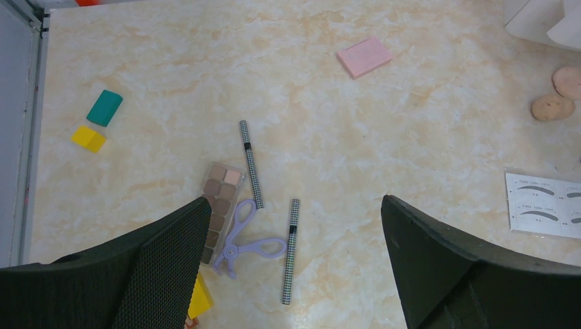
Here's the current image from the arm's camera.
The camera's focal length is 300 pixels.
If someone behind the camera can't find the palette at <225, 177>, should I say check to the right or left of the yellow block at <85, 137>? right
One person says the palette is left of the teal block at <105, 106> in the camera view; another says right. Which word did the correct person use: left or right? right
